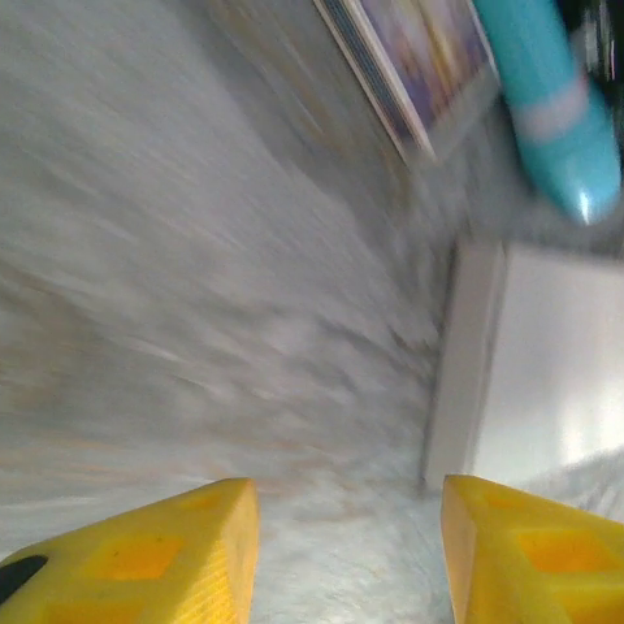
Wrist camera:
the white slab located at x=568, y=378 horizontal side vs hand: right
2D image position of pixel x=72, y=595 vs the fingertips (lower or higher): lower
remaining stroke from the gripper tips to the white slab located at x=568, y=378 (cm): 18.7
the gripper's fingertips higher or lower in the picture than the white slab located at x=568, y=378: lower
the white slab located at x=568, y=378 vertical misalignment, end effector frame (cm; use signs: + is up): -9.3
